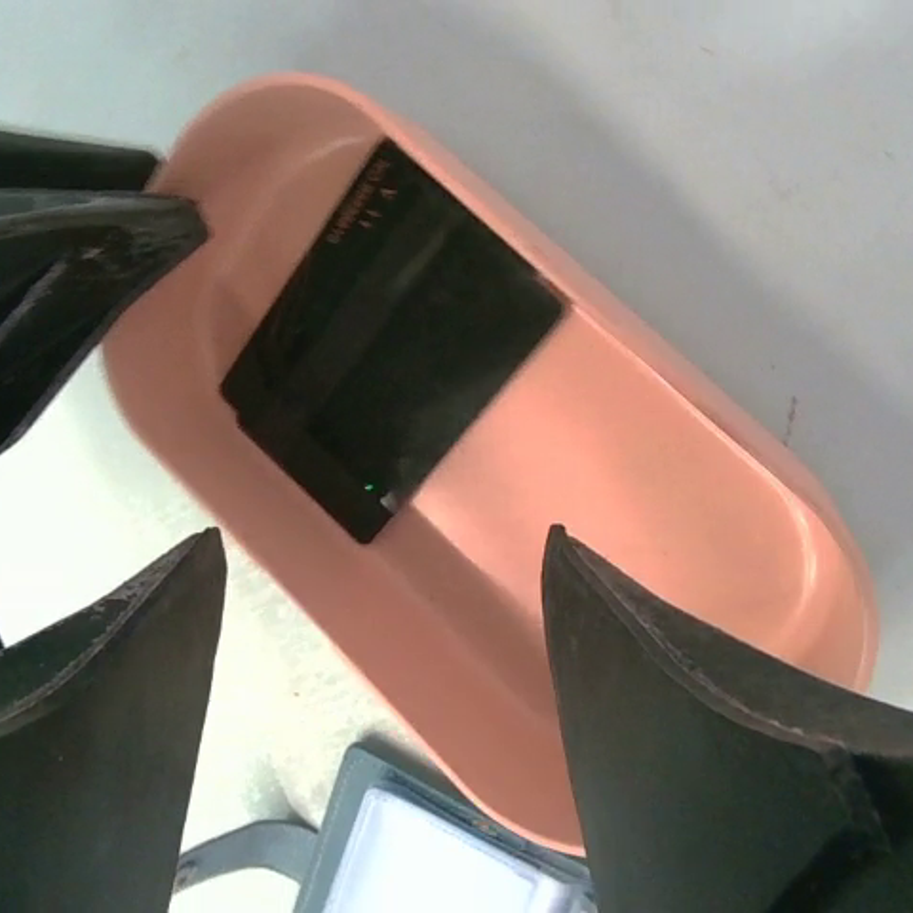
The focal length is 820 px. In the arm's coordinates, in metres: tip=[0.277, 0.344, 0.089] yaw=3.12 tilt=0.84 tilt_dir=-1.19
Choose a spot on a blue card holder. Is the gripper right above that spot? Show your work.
Blue card holder: pixel (432, 856)
Where the gripper would land: (497, 485)
Error right in the picture ≈ -0.015 m
Error up in the picture ≈ -0.108 m
Picture right, in the arm's axes = (cos(yaw), sin(yaw)) = (cos(3.12), sin(3.12)) = (-1.000, 0.022)
Picture up, in the arm's axes = (-sin(yaw), cos(yaw)) = (-0.022, -1.000)
Move = error right × picture right + error up × picture up = -0.015 × (-1.000, 0.022) + (-0.108) × (-0.022, -1.000) = (0.017, 0.108) m
Goal = tip + move = (0.277, 0.344) + (0.017, 0.108) = (0.294, 0.452) m
Distance to move = √(0.017² + 0.108²) = 0.109 m
Lined up (within 0.02 m)? 0.109 ≥ 0.02, so no
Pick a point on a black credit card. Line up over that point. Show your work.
Black credit card: pixel (394, 343)
Where the gripper would land: (497, 485)
Error right in the picture ≈ -0.027 m
Error up in the picture ≈ 0.037 m
Picture right, in the arm's axes = (cos(yaw), sin(yaw)) = (cos(3.12), sin(3.12)) = (-1.000, 0.022)
Picture up, in the arm's axes = (-sin(yaw), cos(yaw)) = (-0.022, -1.000)
Move = error right × picture right + error up × picture up = -0.027 × (-1.000, 0.022) + 0.037 × (-0.022, -1.000) = (0.026, -0.038) m
Goal = tip + move = (0.277, 0.344) + (0.026, -0.038) = (0.303, 0.306) m
Distance to move = √(0.026² + (-0.038)²) = 0.046 m
Already lined up (within 0.02 m)? 0.046 ≥ 0.02, so no
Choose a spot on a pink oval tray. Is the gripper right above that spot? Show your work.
Pink oval tray: pixel (718, 514)
Where the gripper would land: (497, 485)
Error right in the picture ≈ 0.055 m
Error up in the picture ≈ -0.004 m
Picture right, in the arm's axes = (cos(yaw), sin(yaw)) = (cos(3.12), sin(3.12)) = (-1.000, 0.022)
Picture up, in the arm's axes = (-sin(yaw), cos(yaw)) = (-0.022, -1.000)
Move = error right × picture right + error up × picture up = 0.055 × (-1.000, 0.022) + (-0.004) × (-0.022, -1.000) = (-0.055, 0.005) m
Goal = tip + move = (0.277, 0.344) + (-0.055, 0.005) = (0.222, 0.349) m
Distance to move = √((-0.055)² + 0.005²) = 0.055 m
Lined up (within 0.02 m)? 0.055 ≥ 0.02, so no
